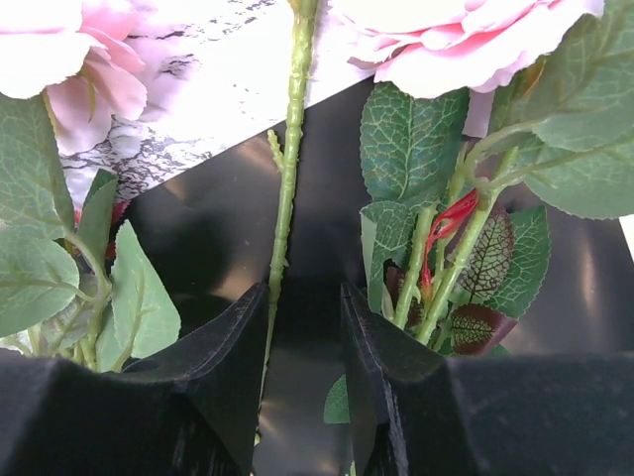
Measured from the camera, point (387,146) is 4.1 in away.
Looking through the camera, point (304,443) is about 6.7 in away.
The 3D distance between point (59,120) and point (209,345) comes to 4.1 in.
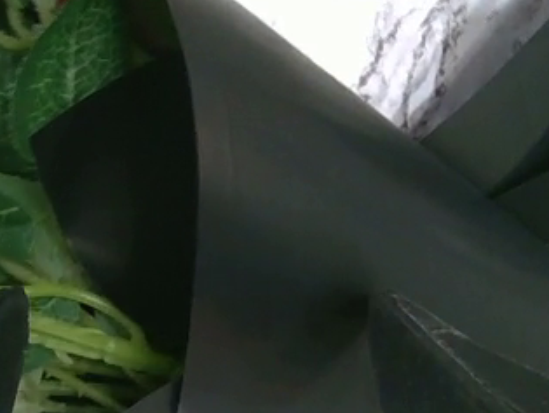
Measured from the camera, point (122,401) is 6.2 in away.
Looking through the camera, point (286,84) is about 6.0 in away.
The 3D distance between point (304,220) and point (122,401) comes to 2.4 in.
